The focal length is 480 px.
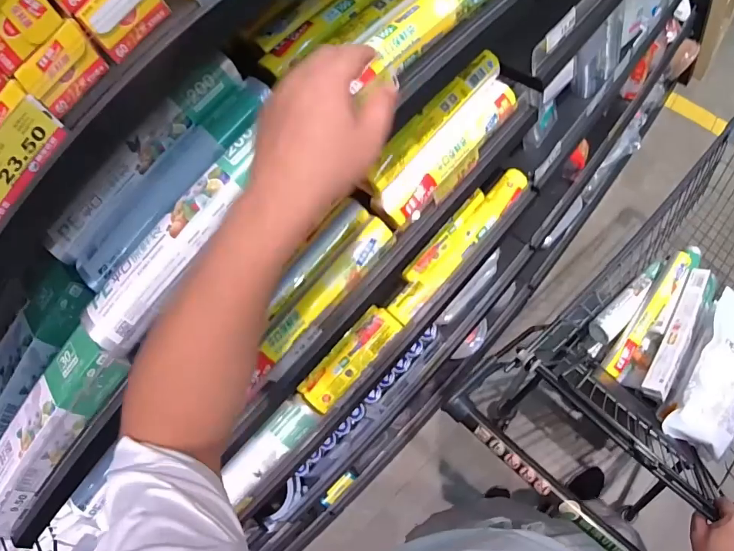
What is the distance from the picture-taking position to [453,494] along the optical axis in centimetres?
130.5

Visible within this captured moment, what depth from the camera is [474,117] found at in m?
0.593

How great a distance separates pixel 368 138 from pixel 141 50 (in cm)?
16.0

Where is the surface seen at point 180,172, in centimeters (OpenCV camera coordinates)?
(-17.6, -9.4, 41.4)

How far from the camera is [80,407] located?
14.62 inches

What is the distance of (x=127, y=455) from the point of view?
0.918ft

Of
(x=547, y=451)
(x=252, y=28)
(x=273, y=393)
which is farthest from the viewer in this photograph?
(x=547, y=451)

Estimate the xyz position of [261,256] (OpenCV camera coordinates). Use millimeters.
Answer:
(-66, -12, 293)

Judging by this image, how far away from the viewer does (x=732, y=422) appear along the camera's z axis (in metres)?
0.641

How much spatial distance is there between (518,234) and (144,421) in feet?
3.190

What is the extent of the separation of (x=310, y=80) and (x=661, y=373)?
815 mm

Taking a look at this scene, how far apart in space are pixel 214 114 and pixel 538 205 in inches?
34.69

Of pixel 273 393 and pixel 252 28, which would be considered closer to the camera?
pixel 252 28

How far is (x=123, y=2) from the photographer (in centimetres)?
21.7

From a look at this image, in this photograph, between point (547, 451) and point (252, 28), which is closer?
point (252, 28)

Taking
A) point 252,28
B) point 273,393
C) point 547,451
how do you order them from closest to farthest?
point 252,28 → point 273,393 → point 547,451

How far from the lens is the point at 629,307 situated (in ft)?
2.842

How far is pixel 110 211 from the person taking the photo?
391 mm

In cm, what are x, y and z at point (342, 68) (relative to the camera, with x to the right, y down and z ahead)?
(-1.8, -13.5, 29.1)

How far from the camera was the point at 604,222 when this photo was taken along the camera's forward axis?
146.0 centimetres

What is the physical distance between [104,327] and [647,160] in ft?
5.741

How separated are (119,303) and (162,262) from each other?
0.053 metres
